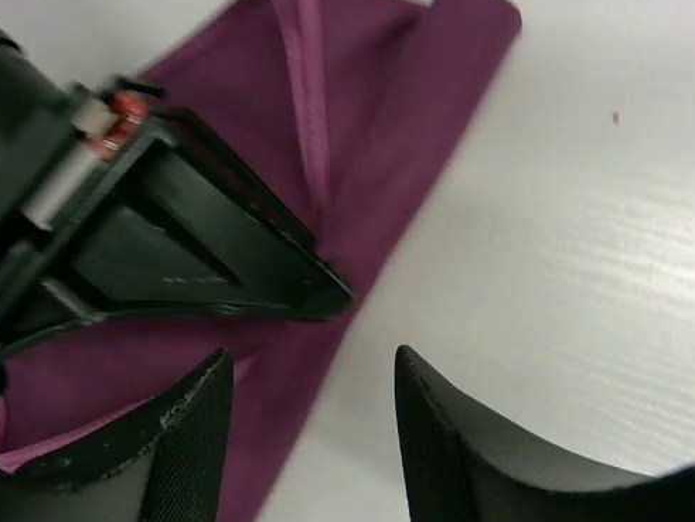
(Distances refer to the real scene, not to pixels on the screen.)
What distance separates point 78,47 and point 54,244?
0.17 m

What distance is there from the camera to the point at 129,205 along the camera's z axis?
15.6 cm

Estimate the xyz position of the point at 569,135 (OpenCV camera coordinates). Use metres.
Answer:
(0.074, -0.042, 0.191)

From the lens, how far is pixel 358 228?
204 millimetres

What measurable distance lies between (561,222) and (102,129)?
145mm

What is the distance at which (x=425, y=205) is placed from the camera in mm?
204

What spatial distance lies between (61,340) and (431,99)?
0.19 meters

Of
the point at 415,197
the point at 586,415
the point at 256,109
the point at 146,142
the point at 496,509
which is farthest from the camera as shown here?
the point at 256,109

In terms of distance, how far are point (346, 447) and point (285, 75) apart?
15.0 centimetres

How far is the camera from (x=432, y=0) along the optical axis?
0.684ft

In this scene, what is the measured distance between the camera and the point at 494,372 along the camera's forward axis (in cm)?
18.9

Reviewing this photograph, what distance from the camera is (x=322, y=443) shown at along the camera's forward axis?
0.21 metres

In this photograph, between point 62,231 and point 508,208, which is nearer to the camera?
point 62,231

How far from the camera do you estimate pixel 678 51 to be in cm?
18.3

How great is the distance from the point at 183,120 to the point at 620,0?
0.491ft

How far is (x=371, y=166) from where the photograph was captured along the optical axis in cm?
20.6

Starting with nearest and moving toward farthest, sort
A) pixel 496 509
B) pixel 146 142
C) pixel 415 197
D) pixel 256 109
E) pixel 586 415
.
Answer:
pixel 496 509
pixel 146 142
pixel 586 415
pixel 415 197
pixel 256 109

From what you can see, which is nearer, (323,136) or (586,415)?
(586,415)

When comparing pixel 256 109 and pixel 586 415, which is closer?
pixel 586 415

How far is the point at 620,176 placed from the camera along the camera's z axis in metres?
0.18

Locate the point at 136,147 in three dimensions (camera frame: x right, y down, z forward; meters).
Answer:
(-0.058, -0.031, 0.150)

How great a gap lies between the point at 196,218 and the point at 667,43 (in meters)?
0.16

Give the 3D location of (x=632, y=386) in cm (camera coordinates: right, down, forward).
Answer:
(8.8, 3.9, 17.5)
